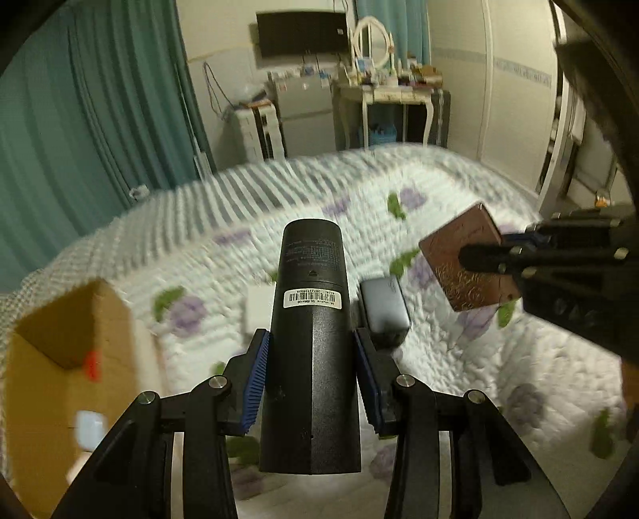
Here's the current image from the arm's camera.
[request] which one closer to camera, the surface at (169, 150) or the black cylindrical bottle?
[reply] black cylindrical bottle
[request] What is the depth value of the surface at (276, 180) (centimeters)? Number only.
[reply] 36.3
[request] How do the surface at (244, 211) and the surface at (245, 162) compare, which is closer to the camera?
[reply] surface at (244, 211)
